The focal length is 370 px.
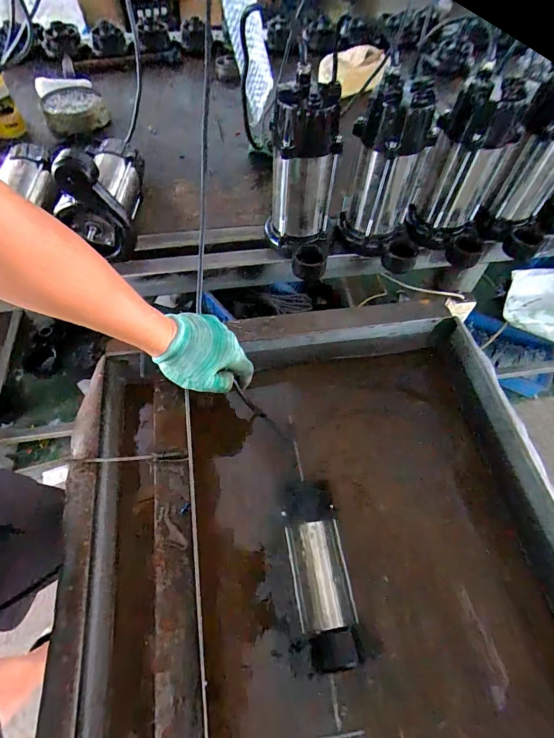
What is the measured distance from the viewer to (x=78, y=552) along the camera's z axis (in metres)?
0.408

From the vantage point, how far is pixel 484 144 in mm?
546

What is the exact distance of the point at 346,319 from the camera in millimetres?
590

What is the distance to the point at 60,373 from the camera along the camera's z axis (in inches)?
54.55

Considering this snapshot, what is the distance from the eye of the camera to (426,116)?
0.508 m

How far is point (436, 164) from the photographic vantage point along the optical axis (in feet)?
1.978

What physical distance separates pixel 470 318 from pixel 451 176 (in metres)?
1.101

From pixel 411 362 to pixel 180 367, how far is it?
0.416 meters

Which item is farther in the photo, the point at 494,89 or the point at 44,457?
the point at 44,457

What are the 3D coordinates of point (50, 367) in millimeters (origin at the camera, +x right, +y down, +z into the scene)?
(-841, -5, 1377)

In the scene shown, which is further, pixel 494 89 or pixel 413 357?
pixel 413 357

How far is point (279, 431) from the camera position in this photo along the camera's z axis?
626mm

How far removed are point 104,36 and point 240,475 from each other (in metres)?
1.213

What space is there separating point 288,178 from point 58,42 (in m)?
0.946

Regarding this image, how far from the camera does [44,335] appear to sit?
1.379 meters

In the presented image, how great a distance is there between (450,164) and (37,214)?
0.600 meters

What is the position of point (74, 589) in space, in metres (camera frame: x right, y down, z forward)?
(-0.215, 0.233, 0.393)

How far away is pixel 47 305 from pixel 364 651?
543mm

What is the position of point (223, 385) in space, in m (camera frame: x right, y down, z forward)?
(-0.068, 0.021, 0.475)

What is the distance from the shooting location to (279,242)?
2.117 ft

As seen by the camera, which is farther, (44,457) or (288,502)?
(44,457)

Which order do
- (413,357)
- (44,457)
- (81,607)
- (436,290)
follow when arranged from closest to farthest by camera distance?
1. (81,607)
2. (413,357)
3. (436,290)
4. (44,457)

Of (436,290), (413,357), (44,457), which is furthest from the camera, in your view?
(44,457)
